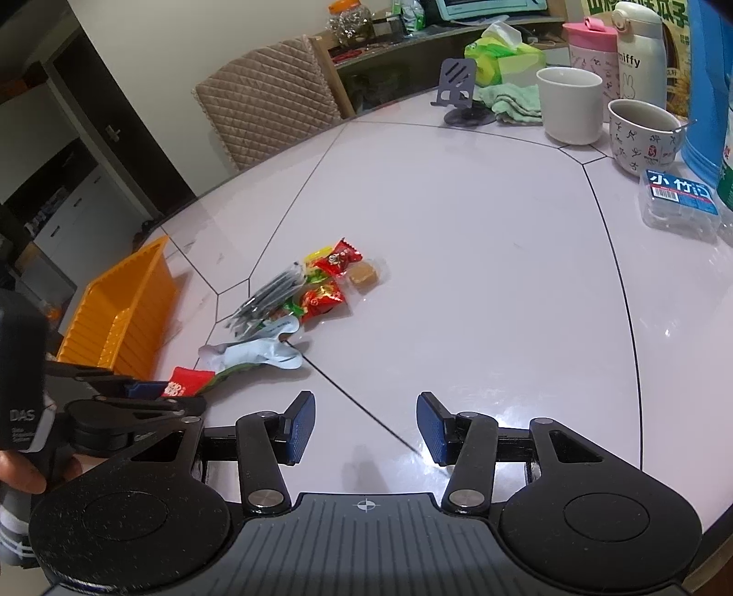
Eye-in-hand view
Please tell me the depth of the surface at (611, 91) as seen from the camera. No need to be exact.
I'd say 12 inches.

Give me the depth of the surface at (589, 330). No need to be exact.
Close to 8 inches.

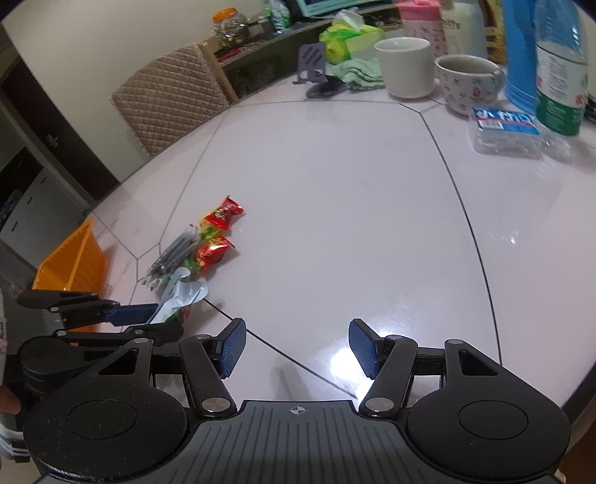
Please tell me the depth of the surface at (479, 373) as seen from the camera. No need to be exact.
I'd say 3 inches.

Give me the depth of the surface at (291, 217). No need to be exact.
Close to 11 inches.

